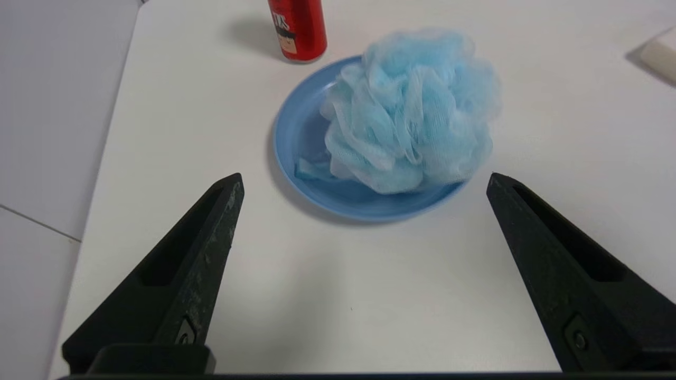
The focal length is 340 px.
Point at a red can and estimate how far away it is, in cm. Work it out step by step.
Location: (296, 27)
Endpoints: (277, 33), (324, 26)
Size in pixels = √((324 - 277)² + (33 - 26)²) = 48 px
True size ≈ 5.5 cm
Distance from the camera = focal length · true size / size in pixels = 340 · 5.5 / 48 = 39.0 cm
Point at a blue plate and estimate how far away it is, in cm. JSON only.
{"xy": [295, 137], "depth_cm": 34.9}
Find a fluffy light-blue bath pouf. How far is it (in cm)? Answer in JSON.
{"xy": [411, 107], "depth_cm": 22.6}
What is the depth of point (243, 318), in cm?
27.5
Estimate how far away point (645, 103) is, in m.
0.329
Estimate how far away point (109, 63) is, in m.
0.437
